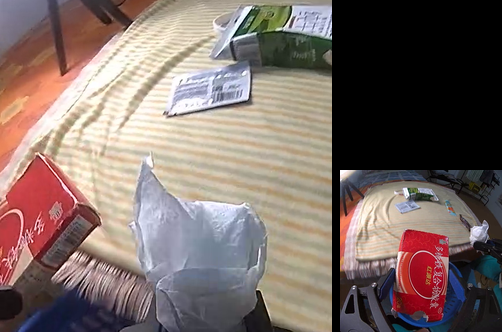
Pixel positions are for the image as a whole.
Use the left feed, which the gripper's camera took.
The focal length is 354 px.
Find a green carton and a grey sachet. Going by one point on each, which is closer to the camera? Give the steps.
Green carton: at (290, 36), depth ~ 28.1 cm
Grey sachet: at (208, 86), depth ~ 31.7 cm
Comparison: 28.1 < 31.7
Closer to the camera: green carton
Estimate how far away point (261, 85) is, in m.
0.300
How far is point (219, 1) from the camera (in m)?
0.435
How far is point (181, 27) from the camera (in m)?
0.416
